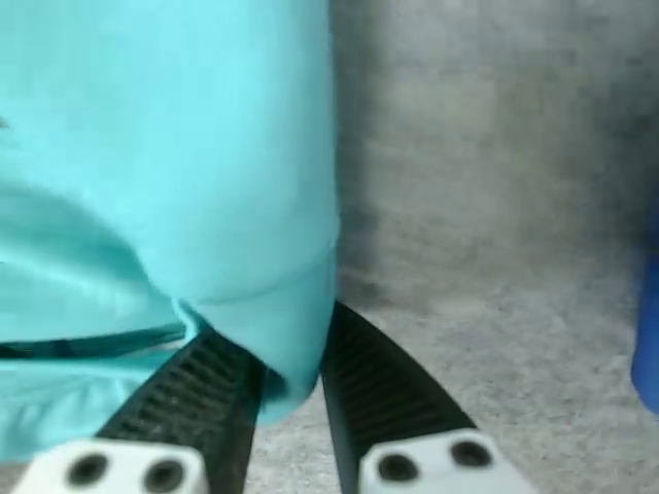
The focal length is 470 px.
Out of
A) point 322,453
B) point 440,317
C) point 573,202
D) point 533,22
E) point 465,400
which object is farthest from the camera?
point 322,453

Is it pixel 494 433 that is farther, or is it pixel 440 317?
pixel 494 433

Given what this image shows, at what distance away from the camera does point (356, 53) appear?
8.3 cm

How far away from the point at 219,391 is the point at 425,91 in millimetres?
70

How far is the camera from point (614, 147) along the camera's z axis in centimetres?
9.1

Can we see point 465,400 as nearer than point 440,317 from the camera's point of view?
No

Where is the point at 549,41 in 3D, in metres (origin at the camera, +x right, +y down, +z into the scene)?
(0.039, -0.034, 0.080)

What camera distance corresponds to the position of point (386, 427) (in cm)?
8.5

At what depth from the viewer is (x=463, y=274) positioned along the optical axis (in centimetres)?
11.2

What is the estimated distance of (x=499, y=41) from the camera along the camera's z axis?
0.265 ft

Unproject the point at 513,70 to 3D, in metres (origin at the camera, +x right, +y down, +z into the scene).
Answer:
(0.034, -0.030, 0.083)

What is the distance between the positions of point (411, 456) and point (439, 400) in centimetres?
1.7

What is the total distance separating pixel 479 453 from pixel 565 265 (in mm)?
52

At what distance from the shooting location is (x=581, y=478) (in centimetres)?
16.5

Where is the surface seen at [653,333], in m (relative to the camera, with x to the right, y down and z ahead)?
(0.070, 0.020, 0.100)

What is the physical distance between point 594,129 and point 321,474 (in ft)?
0.475

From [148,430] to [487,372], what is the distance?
0.092 meters

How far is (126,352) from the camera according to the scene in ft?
0.424

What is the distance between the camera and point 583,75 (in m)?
0.083

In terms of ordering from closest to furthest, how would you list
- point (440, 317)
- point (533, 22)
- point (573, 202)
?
point (533, 22) < point (573, 202) < point (440, 317)

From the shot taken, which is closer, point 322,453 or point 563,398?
point 563,398

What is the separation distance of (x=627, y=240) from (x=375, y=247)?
0.181ft

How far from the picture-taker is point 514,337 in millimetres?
124
